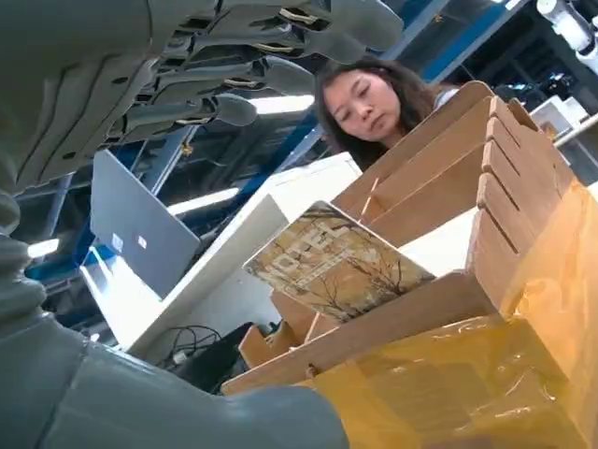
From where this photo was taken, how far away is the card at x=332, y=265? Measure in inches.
5.1
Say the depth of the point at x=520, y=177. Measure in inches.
6.2
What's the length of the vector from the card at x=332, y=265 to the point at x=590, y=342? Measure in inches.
3.4
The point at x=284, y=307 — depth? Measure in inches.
10.9
